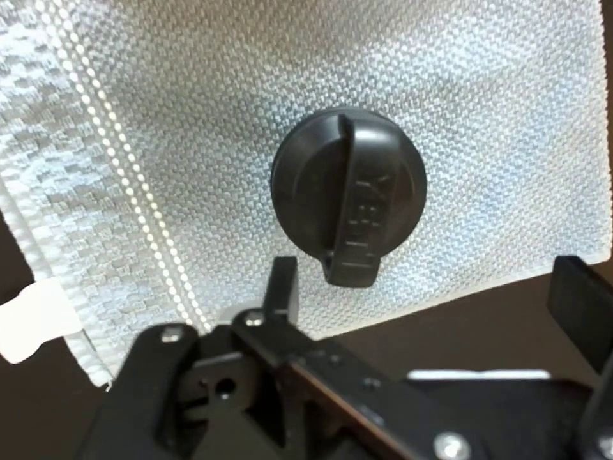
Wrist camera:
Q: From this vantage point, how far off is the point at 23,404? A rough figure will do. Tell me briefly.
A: It's 30 centimeters away.
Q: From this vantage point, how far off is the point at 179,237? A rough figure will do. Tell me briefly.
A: It's 27 centimeters away.
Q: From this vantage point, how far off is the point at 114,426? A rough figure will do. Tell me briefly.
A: It's 8 centimeters away.
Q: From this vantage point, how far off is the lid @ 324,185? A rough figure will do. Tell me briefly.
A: It's 20 centimeters away.
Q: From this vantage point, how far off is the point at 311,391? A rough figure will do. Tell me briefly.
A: It's 9 centimeters away.
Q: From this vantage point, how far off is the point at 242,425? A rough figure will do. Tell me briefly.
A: It's 32 centimeters away.
